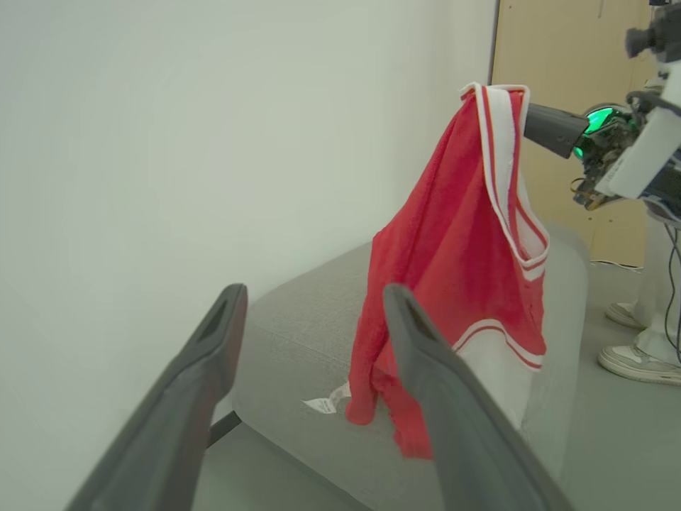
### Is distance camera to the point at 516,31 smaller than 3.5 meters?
yes

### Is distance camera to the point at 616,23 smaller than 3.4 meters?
yes

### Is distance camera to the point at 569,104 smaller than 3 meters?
yes

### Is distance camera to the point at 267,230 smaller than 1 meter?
yes

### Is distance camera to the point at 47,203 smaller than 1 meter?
yes

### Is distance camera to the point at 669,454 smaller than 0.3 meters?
no

